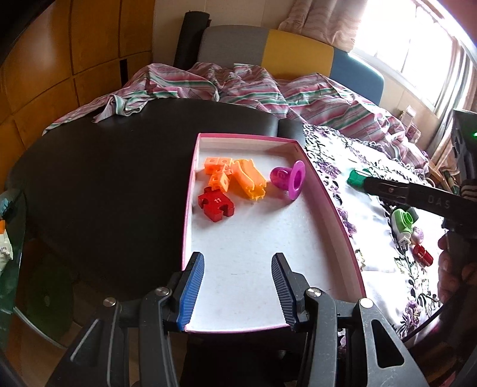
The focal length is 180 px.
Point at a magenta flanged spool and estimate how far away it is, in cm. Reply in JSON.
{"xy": [289, 179], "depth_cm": 22.8}
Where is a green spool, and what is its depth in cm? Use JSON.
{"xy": [356, 179], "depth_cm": 31.2}
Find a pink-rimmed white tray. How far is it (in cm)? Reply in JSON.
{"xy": [331, 210], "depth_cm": 22.5}
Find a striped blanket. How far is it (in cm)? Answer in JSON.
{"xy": [238, 89], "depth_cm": 60.3}
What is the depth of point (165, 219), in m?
0.22
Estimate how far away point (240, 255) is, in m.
0.20
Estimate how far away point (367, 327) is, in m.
0.05
